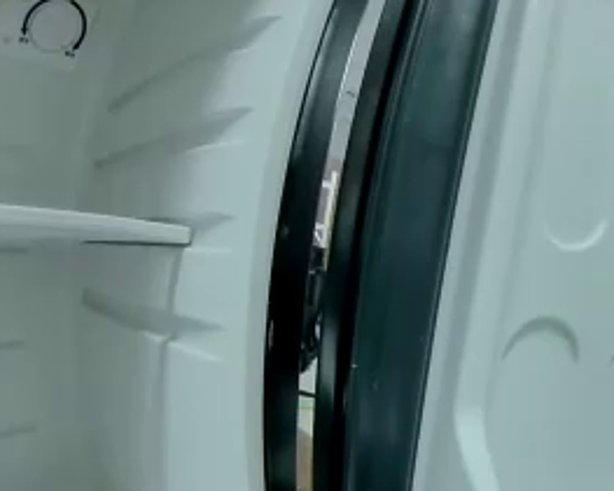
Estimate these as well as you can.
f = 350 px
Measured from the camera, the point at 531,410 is 0.111 meters away.
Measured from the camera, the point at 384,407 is 0.103 meters away.
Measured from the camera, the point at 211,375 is 0.143 meters away.
